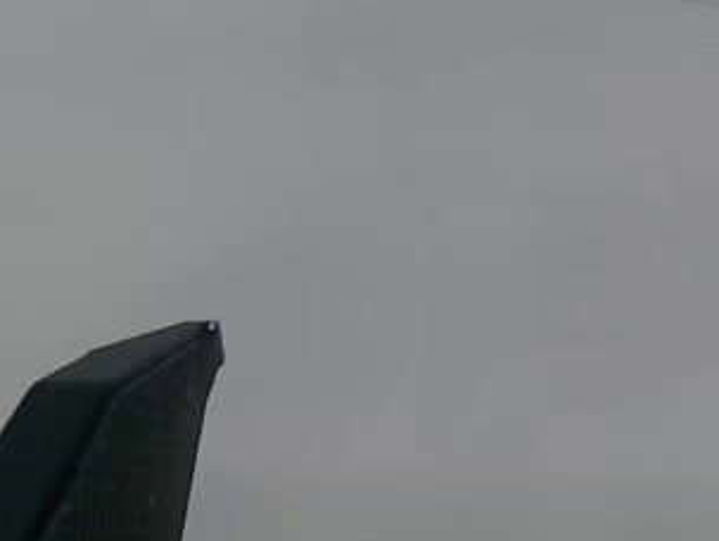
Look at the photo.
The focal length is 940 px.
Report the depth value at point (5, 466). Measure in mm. 69 mm
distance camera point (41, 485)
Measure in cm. 6.7 cm
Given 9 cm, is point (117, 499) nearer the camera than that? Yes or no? yes
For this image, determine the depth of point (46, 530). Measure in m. 0.064 m
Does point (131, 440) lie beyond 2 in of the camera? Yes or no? yes
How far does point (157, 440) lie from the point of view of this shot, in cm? 8.3 cm
